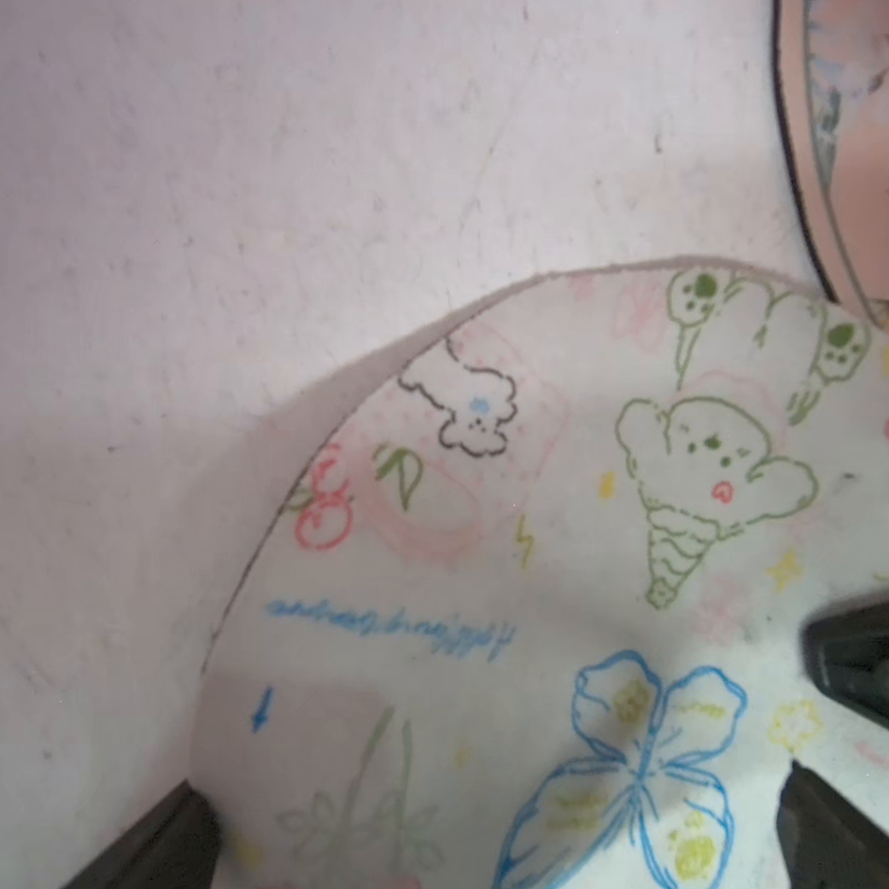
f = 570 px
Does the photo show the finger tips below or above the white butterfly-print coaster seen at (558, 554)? Below.
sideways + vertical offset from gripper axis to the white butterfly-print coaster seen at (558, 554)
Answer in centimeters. Right 1.2 centimeters / up 3.1 centimeters.
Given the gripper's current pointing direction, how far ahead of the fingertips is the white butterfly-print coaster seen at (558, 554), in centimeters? 2.4 centimeters.
